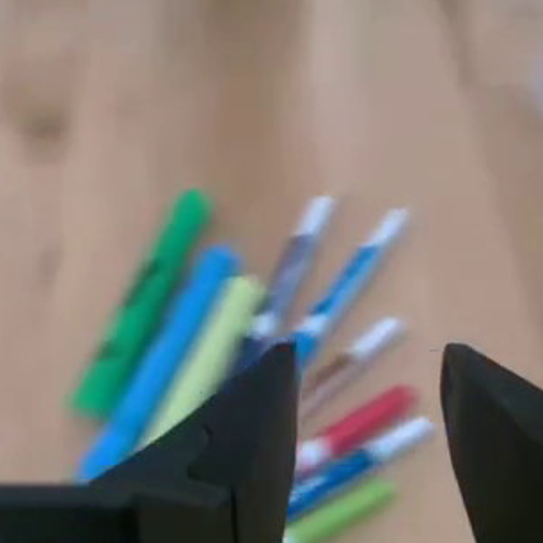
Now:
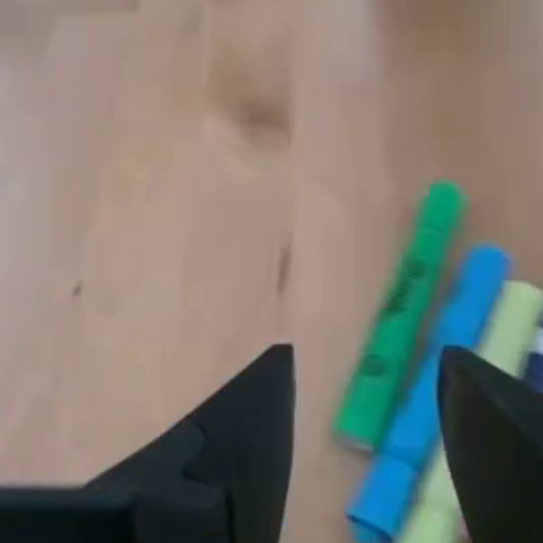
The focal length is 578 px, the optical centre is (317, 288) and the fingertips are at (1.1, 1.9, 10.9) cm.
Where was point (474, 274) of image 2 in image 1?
[204, 271]
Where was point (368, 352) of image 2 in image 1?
[105, 339]
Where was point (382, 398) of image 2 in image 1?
[113, 377]
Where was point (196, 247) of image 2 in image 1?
out of view
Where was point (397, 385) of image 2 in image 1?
[127, 366]
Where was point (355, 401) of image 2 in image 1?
[91, 381]
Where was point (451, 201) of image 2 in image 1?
[197, 207]
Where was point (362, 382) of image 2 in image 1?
[98, 364]
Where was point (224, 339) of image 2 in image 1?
out of view
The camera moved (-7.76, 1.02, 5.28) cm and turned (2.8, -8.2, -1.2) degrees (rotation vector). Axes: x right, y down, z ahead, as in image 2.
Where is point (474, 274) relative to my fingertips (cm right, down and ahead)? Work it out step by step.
Match in image 1: (204, 271)
Lens distortion: small
Without the rotation = (204, 271) rotated by (-2.8, 8.2, 1.2) degrees = (288, 298)
Parallax in x = 288 - 474 = -186 px
Pixels from centre = 288 - 317 = -29 px
Depth = (focal length * move right - pixels from centre * move ahead) / parallax = (578 * (-7.76) - (-29) * 5.28) / (-186) = (-4485.28 - (-153.12)) / (-186) = -4332.16 / (-186) = 23.3 cm
Right of the camera = (x - centre x) * depth / focal length = (474 - 317) * 23.3 / 578 = 6.3 cm
Down from the camera = (y - centre y) * depth / focal length = (274 - 288) * 23.3 / 578 = -0.6 cm
Offset = (right, down, depth) - fingertips = (6.3, -0.6, 23.3) - (1.1, 1.9, 10.9) = (5.2, -2.5, 12.4) cm
Would closing now pinch that exact spot? no
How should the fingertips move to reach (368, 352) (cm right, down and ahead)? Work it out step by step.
Match in image 1: (105, 339)
Lens distortion: small
Without the rotation = (105, 339) rotated by (-2.8, 8.2, 1.2) degrees = (193, 362)
Parallax in x = 193 - 368 = -175 px
Pixels from centre = 193 - 317 = -124 px
Depth = (focal length * move right - pixels from centre * move ahead) / parallax = (578 * (-7.76) - (-124) * 5.28) / (-175) = (-4485.28 - (-654.72)) / (-175) = -3830.56 / (-175) = 21.9 cm
Right of the camera = (x - centre x) * depth / focal length = (368 - 317) * 21.9 / 578 = 1.9 cm
Down from the camera = (y - centre y) * depth / focal length = (352 - 288) * 21.9 / 578 = 2.4 cm
Offset = (right, down, depth) - fingertips = (1.9, 2.4, 21.9) - (1.1, 1.9, 10.9) = (0.8, 0.5, 11.0) cm
Would closing now pinch that exact spot? no
